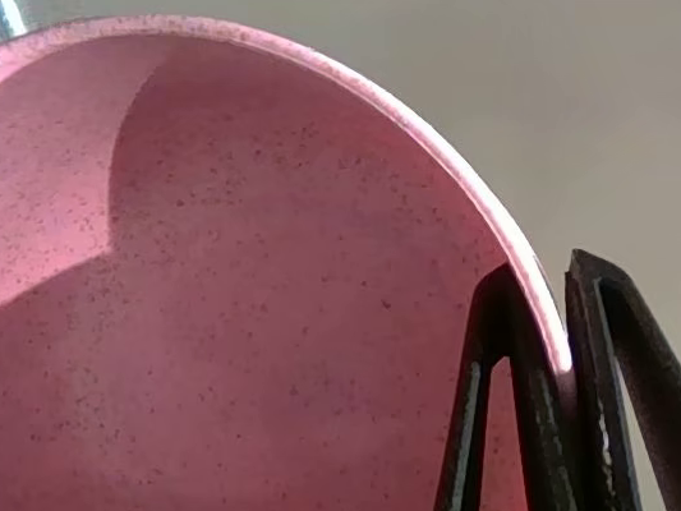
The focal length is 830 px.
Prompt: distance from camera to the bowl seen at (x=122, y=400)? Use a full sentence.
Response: The bowl seen at (x=122, y=400) is at a depth of 18.2 centimetres.

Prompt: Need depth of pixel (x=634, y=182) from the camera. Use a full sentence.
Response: Along the camera's viewing axis, pixel (x=634, y=182) is 21.3 centimetres out.

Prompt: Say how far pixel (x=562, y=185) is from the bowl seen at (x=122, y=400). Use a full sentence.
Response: Measured point to point, pixel (x=562, y=185) and the bowl seen at (x=122, y=400) are 12.3 centimetres apart.

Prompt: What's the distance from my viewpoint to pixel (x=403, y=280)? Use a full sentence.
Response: Pixel (x=403, y=280) is at a depth of 15.4 centimetres.

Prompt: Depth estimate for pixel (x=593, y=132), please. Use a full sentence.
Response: The range from the camera to pixel (x=593, y=132) is 21.3 centimetres.

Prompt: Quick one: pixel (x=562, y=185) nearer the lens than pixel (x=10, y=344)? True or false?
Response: false

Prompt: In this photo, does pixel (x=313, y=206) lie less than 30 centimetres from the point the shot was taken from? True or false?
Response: true

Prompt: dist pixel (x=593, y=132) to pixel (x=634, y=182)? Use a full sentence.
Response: A straight line from pixel (x=593, y=132) to pixel (x=634, y=182) would be 1.7 centimetres long.

